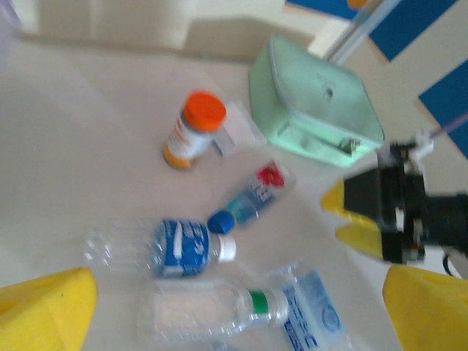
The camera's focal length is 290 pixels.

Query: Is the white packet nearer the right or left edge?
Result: Right.
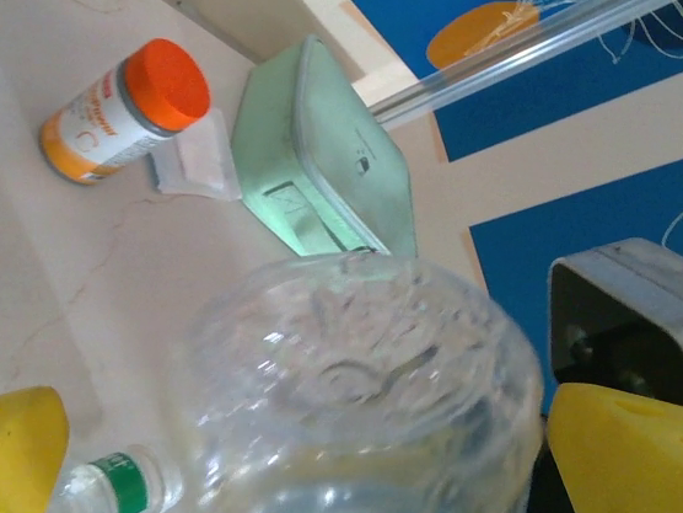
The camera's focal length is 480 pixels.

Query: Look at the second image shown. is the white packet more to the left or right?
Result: Left.
